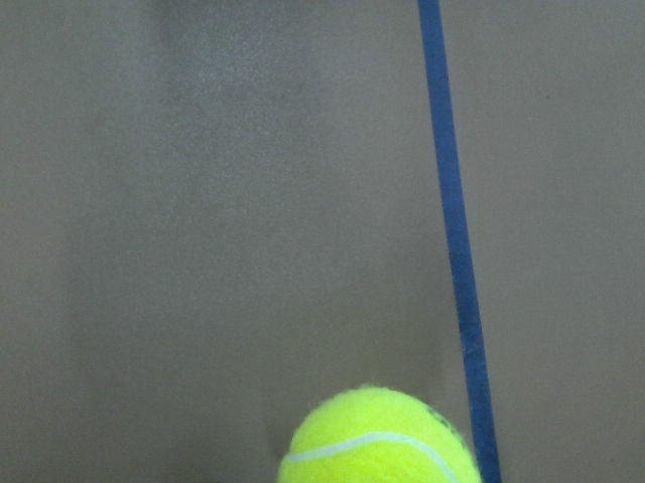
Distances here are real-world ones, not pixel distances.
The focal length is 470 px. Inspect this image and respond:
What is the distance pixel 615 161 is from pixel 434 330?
0.388 feet

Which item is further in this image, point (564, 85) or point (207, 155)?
point (564, 85)

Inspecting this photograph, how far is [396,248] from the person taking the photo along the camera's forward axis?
198 millimetres

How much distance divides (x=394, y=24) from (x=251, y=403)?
0.567 feet

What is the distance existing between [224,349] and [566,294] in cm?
15.0

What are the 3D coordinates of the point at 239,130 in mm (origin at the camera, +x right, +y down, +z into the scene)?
(-35, -45, 193)

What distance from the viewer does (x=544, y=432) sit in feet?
0.65

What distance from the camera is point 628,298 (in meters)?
0.21

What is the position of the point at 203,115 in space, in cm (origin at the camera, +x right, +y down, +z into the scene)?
(-5.0, -5.1, 19.1)

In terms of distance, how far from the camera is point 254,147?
0.634 ft

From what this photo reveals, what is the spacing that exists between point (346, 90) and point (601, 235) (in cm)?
13.3

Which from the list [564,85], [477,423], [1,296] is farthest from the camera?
[564,85]

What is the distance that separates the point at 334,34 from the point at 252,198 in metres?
0.08

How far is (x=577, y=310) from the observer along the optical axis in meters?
0.21

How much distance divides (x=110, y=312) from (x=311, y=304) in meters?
0.08

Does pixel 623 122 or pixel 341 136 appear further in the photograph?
pixel 623 122

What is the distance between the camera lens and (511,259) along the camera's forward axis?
20.5 cm

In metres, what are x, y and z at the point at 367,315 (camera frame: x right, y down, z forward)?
(0.018, 0.031, 0.194)

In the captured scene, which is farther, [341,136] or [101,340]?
[341,136]

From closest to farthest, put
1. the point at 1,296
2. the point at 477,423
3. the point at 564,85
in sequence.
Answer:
the point at 1,296
the point at 477,423
the point at 564,85

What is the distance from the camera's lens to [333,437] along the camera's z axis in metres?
0.14

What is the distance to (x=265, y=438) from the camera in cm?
18.4

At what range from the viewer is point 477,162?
0.679ft
